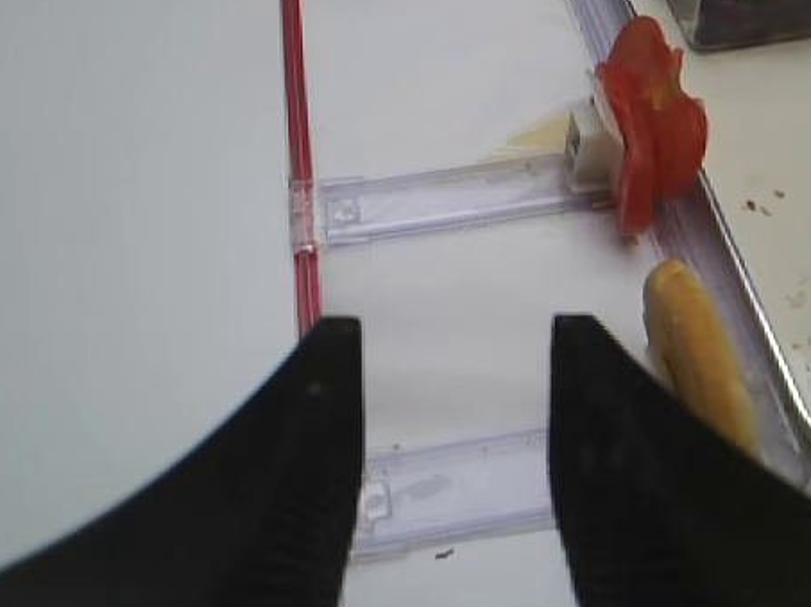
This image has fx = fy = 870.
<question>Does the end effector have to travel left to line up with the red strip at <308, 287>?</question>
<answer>yes</answer>
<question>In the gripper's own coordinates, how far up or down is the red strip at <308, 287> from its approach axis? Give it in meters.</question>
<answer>Move the gripper 0.122 m down.</answer>
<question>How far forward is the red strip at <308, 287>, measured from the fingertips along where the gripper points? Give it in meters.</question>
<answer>0.250 m from the fingertips.</answer>
